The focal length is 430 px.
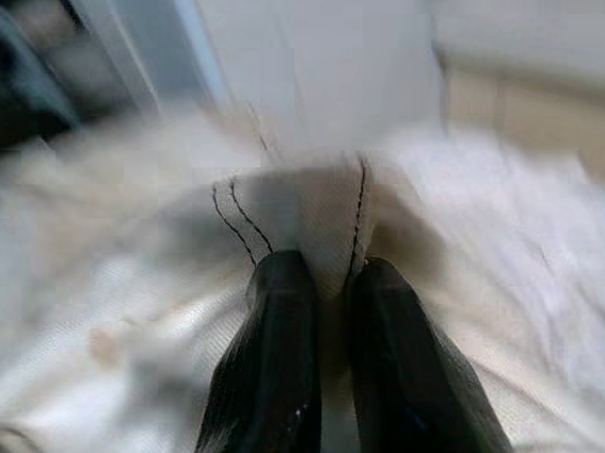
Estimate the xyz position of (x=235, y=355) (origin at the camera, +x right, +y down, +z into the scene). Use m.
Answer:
(-0.010, 0.020, 0.066)

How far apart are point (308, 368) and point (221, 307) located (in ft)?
0.19

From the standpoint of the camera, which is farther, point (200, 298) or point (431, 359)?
point (200, 298)

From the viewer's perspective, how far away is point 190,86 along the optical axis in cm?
29.4

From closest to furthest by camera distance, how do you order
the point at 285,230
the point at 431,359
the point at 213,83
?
1. the point at 431,359
2. the point at 285,230
3. the point at 213,83

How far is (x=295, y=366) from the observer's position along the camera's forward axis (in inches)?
2.43

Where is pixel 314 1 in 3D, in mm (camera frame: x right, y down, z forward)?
(8, -160, 307)

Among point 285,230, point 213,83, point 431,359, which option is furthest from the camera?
point 213,83

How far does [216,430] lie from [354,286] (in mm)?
37

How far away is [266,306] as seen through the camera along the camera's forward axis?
7.1 centimetres

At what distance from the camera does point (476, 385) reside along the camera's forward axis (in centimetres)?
6.4

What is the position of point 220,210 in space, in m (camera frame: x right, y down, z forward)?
(-0.025, -0.005, 0.130)

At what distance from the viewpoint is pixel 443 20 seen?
359mm

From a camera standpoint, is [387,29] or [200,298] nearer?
[200,298]

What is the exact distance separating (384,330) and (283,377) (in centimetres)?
1.9

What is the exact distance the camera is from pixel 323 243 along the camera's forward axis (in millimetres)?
86

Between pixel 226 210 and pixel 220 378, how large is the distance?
69mm

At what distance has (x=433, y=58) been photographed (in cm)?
38.3

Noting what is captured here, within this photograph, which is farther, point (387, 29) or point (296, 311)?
point (387, 29)

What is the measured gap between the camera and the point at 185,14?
253 mm

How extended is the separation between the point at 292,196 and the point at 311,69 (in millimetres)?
275

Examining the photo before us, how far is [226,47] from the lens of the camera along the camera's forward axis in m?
0.28

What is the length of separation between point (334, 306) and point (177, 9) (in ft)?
0.76
